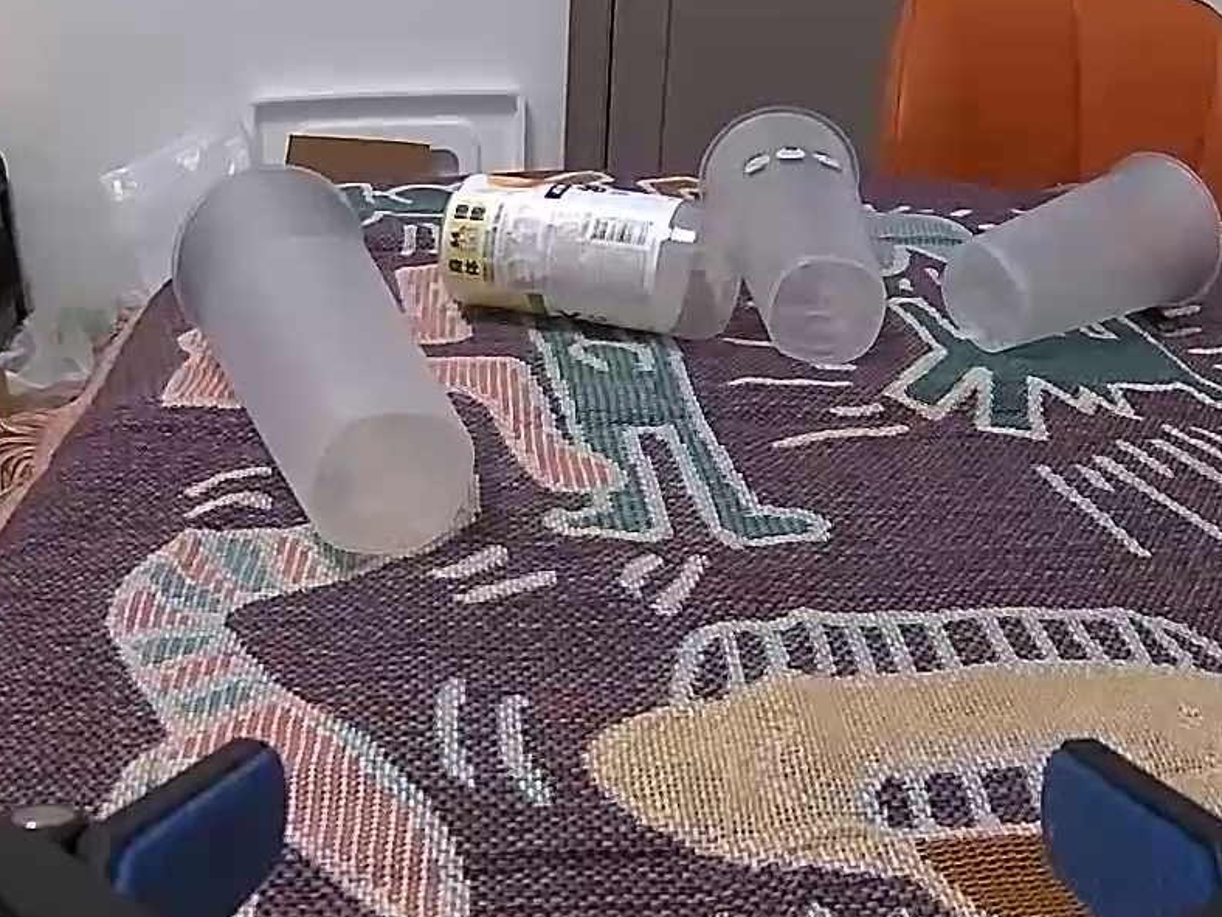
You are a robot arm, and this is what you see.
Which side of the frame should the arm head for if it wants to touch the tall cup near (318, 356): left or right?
left
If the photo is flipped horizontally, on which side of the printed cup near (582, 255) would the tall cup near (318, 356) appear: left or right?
right
